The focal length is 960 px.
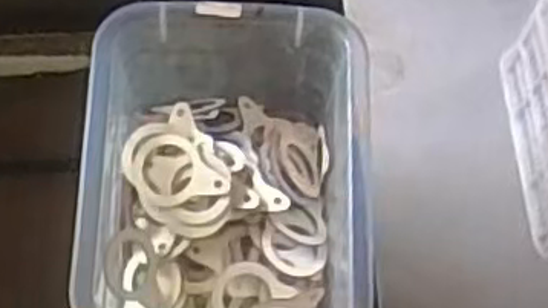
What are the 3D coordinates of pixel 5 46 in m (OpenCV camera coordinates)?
(-0.229, -0.092, 0.814)

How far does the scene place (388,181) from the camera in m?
1.632

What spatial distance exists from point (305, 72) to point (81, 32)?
227 mm

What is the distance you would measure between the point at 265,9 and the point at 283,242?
0.156m

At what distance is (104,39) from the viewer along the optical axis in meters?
0.652

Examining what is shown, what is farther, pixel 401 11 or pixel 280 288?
pixel 401 11

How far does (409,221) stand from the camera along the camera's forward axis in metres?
1.584

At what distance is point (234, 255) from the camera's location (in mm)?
652

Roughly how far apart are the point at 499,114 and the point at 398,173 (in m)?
0.230

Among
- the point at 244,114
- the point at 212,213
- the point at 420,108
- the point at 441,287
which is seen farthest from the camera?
the point at 420,108

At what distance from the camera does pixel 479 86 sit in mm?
1748

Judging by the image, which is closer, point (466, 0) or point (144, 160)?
point (144, 160)

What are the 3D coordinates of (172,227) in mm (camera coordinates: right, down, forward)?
(-68, 49, 637)

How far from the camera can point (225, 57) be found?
70.7 centimetres

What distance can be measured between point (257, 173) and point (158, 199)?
2.83 inches

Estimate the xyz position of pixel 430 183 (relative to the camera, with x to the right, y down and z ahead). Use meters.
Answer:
(0.262, 0.049, 1.641)

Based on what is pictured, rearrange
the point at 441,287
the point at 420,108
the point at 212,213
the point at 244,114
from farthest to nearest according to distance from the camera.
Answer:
the point at 420,108 > the point at 441,287 > the point at 244,114 > the point at 212,213

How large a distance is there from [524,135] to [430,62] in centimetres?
22.0

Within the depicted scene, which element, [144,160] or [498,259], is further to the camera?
[498,259]

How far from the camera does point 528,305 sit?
4.975 feet

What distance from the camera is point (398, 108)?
1.694 meters

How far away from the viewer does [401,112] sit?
169.9 centimetres

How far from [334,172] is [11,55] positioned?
31.8 cm
